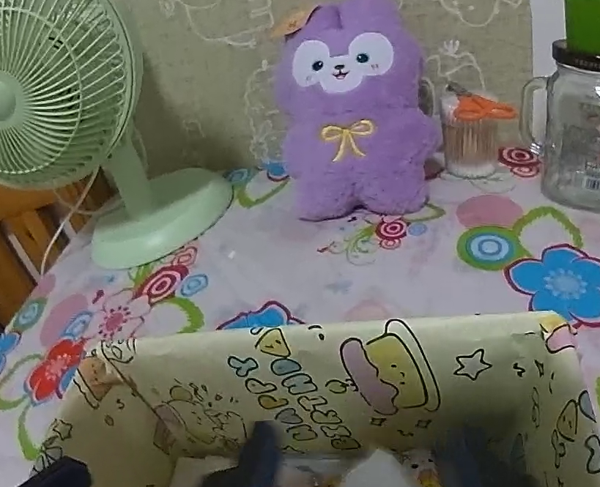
Question: Between the spot at (110,34) and the spot at (545,346), how far is it in meters?
Answer: 0.334 m

Question: Between the spot at (160,239) and the spot at (452,33), how far is it in meters?
Answer: 0.355 m

Question: Between the spot at (396,212) and the spot at (422,135), how far is it in meters?
Answer: 0.072 m

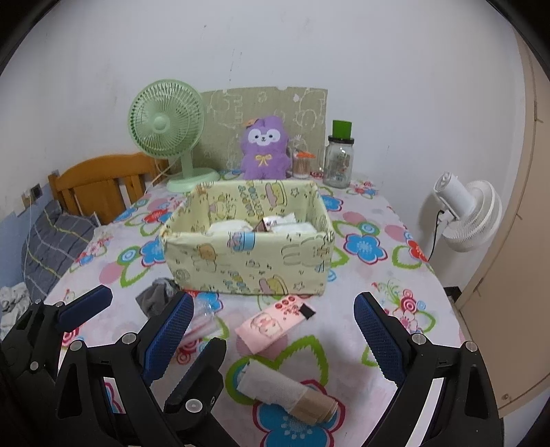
Question: Between the spot at (238,86) and the spot at (184,207), how far is it in meters?
Answer: 0.499 m

Question: Between the spot at (377,276) and the spot at (295,195), how far is it in meters?
Answer: 0.180 m

Question: Between the spot at (110,130) and the spot at (147,119), how far is it in meters?
Answer: 0.445 m

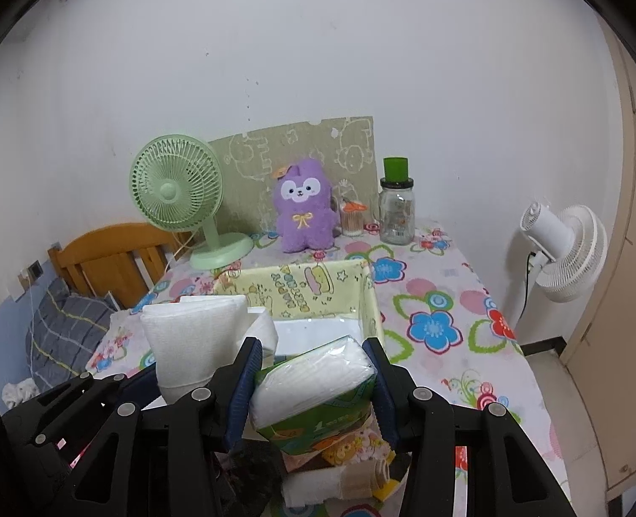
Question: Between the spot at (117,401) and the spot at (522,238), how far is it in meters?
Answer: 0.957 m

Question: Between the spot at (156,235) and the spot at (291,293), how far is it in meters?
Answer: 0.611 m

Question: Between the spot at (416,207) and the spot at (270,126), how far is it in meters?
Answer: 0.426 m

